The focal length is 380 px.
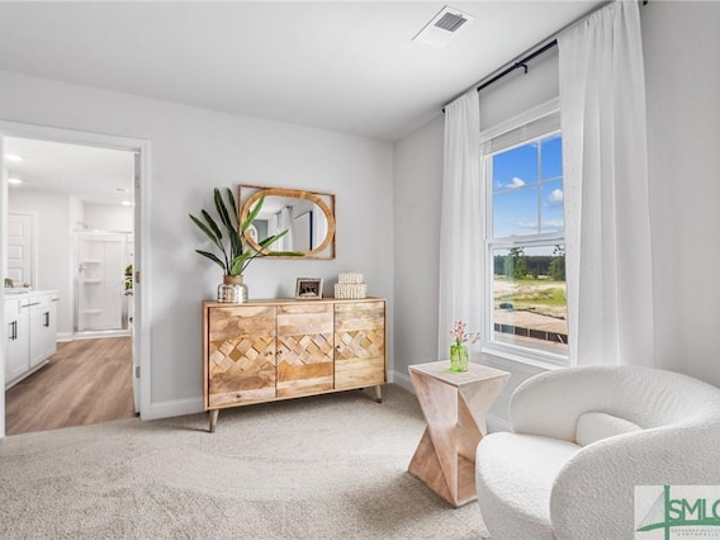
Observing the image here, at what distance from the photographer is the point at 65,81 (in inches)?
108

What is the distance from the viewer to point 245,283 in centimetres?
325

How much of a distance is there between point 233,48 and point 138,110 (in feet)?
3.78

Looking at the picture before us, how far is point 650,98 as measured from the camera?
5.99 ft

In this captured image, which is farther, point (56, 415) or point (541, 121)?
point (56, 415)

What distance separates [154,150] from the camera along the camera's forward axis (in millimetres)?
3008

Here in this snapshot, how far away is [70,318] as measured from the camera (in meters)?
6.35

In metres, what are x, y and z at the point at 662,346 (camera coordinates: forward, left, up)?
(1.78, -1.40, -0.36)

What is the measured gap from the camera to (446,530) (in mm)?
1677

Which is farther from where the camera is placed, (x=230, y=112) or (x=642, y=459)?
(x=230, y=112)

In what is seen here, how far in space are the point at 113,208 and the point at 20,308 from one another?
12.4 feet

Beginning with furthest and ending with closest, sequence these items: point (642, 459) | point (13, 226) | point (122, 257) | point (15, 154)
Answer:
point (122, 257)
point (13, 226)
point (15, 154)
point (642, 459)

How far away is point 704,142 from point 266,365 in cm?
280

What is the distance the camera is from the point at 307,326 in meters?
3.04

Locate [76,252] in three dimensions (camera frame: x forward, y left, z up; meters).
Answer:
(6.57, 4.87, 0.29)

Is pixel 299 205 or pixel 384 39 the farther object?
pixel 299 205

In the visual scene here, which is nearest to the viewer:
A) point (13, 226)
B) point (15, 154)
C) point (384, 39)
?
point (384, 39)

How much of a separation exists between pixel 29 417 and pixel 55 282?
4280mm

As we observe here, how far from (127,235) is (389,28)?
6747 millimetres

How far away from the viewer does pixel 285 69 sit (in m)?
2.55

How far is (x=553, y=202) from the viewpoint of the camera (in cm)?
245

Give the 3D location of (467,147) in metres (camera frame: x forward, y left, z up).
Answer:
(2.85, -0.80, 0.91)

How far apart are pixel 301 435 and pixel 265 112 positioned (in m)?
2.58
